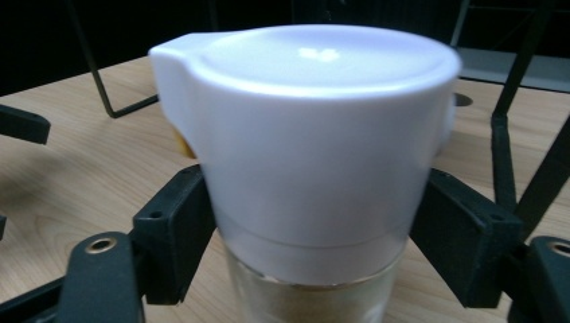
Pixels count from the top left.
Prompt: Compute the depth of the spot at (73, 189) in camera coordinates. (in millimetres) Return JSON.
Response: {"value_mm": 278}

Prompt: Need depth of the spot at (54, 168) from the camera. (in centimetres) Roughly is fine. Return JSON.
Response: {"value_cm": 31}

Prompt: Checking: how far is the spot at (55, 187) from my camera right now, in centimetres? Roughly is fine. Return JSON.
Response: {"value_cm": 28}

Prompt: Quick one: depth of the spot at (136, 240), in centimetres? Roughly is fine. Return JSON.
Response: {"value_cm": 7}

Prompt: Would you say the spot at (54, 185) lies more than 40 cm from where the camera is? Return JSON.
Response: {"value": false}

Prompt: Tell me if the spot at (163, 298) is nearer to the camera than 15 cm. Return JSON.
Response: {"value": true}

